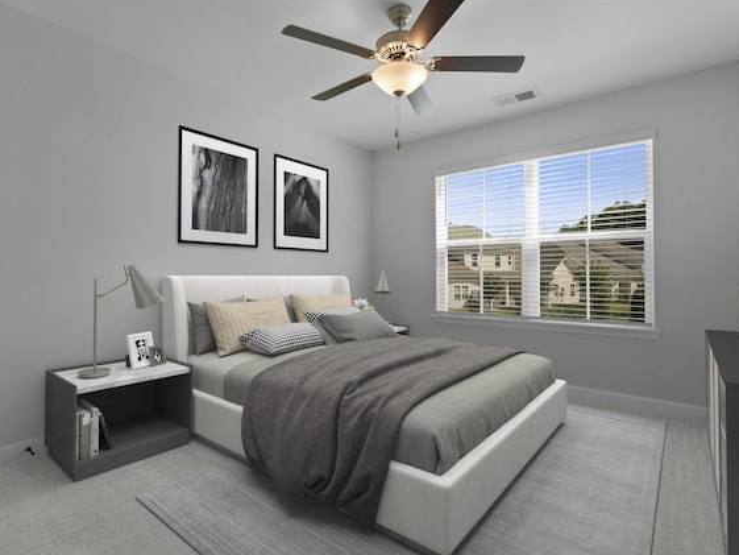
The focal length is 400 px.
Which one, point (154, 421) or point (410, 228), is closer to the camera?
point (154, 421)

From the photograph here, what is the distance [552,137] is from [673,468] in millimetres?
2855

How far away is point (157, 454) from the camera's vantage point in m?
2.54

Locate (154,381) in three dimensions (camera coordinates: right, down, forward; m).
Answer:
(-1.64, 0.79, 3.05)

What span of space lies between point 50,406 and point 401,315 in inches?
134

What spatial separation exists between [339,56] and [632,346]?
3.34m

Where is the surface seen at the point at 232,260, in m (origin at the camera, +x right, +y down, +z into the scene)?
(-1.24, -0.15, 3.63)

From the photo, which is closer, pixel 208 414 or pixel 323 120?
pixel 208 414

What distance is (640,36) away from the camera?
2691 mm

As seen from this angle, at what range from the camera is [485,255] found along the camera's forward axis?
171 inches

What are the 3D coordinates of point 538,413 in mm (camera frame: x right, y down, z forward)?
(1020, 822, 2431)

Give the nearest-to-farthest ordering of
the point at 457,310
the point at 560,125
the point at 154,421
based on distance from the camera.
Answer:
1. the point at 154,421
2. the point at 560,125
3. the point at 457,310

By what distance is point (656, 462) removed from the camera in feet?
8.13

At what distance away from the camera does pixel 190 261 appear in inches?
131

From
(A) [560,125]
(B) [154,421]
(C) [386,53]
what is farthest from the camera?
(A) [560,125]

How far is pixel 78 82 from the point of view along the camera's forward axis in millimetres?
2682

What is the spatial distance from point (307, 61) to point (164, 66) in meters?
1.14

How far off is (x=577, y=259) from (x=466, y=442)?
2.65 meters

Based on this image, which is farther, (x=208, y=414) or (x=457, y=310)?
(x=457, y=310)

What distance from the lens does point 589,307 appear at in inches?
145

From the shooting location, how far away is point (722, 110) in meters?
3.06

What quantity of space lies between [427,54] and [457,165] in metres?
1.67

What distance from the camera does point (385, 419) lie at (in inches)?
68.9
